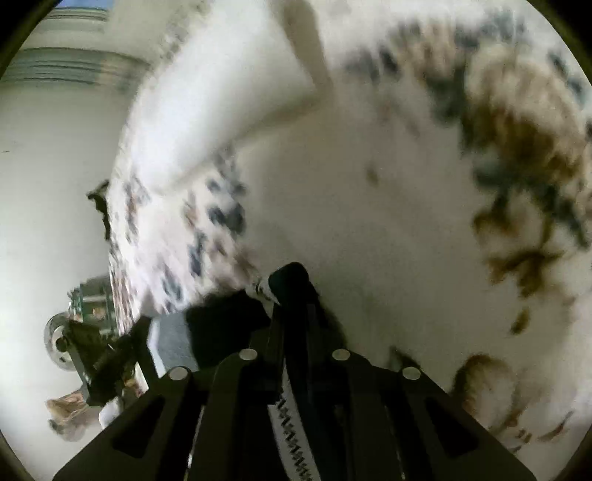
Please report the distance between the lens and the spot at pixel (434, 309).
4.4 inches
Between the spot at pixel (392, 313) and the spot at pixel (221, 208), what's closest to the camera?
the spot at pixel (392, 313)
Give me the range from the camera to the spot at pixel (260, 352).
3.3 inches
Report the depth value at the spot at pixel (332, 259).
5.9 inches
What's the depth of the spot at pixel (386, 145) in this frame?
5.0 inches
What's the length of the vector from the spot at pixel (332, 259) to the spot at pixel (392, 313)?
2.1 inches
